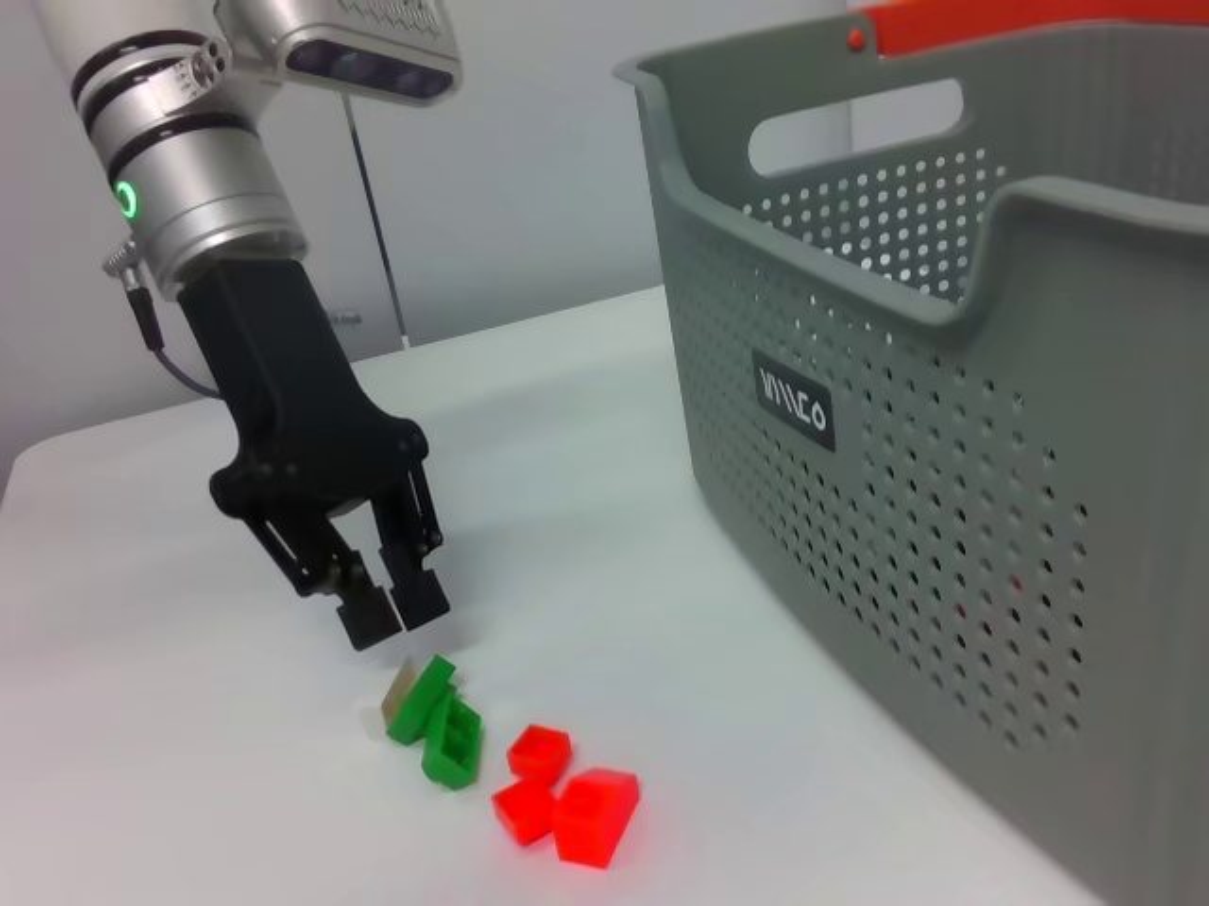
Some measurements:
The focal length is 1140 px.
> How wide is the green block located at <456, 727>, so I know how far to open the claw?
roughly 19 millimeters
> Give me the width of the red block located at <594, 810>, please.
roughly 22 millimeters
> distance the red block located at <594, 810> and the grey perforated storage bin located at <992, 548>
roughly 142 millimeters
